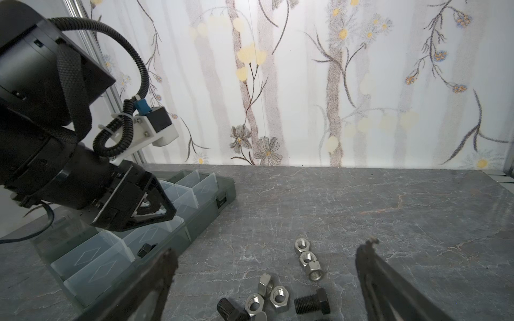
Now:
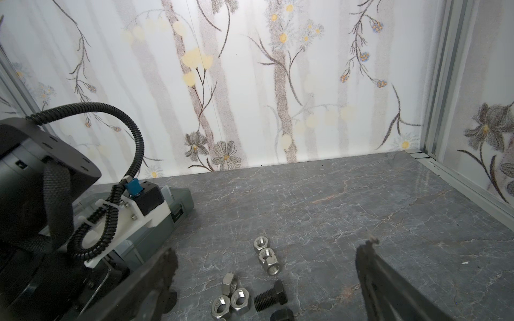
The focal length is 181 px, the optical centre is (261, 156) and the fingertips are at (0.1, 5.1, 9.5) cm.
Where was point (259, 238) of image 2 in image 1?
[300, 239]
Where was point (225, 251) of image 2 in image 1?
[264, 245]
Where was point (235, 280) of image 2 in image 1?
[272, 282]
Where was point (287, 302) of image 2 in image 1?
[330, 313]
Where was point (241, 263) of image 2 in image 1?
[280, 261]
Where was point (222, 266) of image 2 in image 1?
[261, 259]
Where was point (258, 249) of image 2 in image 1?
[299, 251]
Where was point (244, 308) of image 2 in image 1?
[283, 307]
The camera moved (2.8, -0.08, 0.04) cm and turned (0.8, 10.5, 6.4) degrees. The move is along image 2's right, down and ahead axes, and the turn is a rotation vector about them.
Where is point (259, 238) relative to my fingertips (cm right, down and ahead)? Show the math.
In image 1: (300, 239)
Lens distortion: small
Corrected for the turn = (300, 239) rotated by (-0.8, -10.5, -6.4) degrees = (275, 237)
Disparity in x = 275 - 259 = 16 px
Pixels from centre = 275 - 261 = 14 px
Depth = (focal length * move right - pixels from centre * move ahead) / disparity = (181 * 2.8 - 14 * 0.04) / 16 = (506.8 - 0.56) / 16 = 506.24 / 16 = 31.6 cm
Right of the camera: about -0.4 cm
Down from the camera: about 13.4 cm
From the fingertips = (right, down, depth) - fingertips = (-0.4, 13.4, 31.6) - (0.1, 5.1, 9.5) = (-0.5, 8.3, 22.1) cm
Would the fingertips close on that exact spot? no
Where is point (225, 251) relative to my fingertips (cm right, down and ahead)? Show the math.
In image 1: (264, 245)
Lens distortion: small
Corrected for the turn = (264, 245) rotated by (-0.8, -10.5, -6.4) degrees = (241, 250)
Disparity in x = 241 - 225 = 16 px
Pixels from centre = 241 - 261 = -20 px
Depth = (focal length * move right - pixels from centre * move ahead) / disparity = (181 * 2.8 - (-20) * 0.04) / 16 = (506.8 - (-0.8)) / 16 = 507.6 / 16 = 31.7 cm
Right of the camera: about -6.4 cm
Down from the camera: about 15.7 cm
From the fingertips = (right, down, depth) - fingertips = (-6.4, 15.7, 31.7) - (0.1, 5.1, 9.5) = (-6.5, 10.6, 22.2) cm
Would the fingertips close on that exact spot? no
